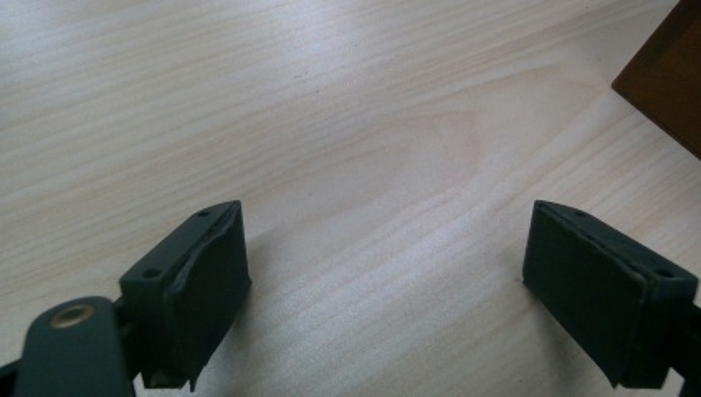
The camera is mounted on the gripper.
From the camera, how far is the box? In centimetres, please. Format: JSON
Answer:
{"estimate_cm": 12.1}
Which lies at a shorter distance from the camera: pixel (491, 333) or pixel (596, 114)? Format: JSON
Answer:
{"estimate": "pixel (491, 333)"}
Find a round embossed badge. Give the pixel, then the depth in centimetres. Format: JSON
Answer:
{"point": null, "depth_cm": null}
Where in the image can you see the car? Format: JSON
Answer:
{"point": null}
